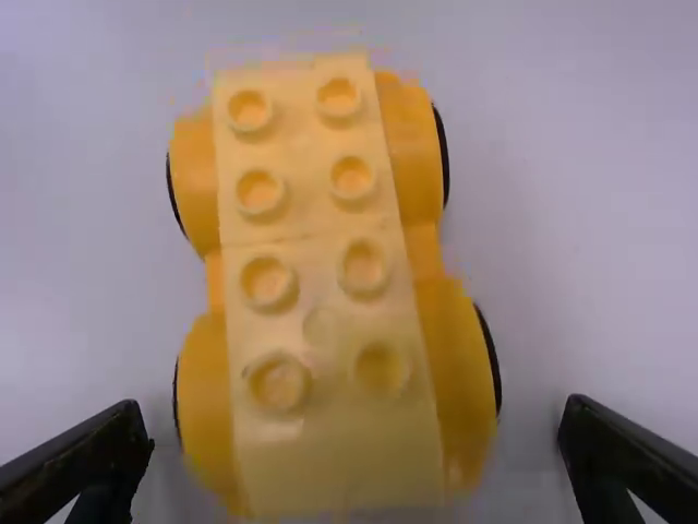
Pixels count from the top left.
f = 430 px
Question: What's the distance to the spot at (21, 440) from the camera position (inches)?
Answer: 4.1

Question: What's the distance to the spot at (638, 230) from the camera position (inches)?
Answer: 4.3

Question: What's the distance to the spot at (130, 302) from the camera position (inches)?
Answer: 4.4

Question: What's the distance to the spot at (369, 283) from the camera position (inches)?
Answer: 2.8

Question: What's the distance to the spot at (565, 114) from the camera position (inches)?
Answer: 4.7

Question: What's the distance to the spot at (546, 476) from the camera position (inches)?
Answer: 3.7

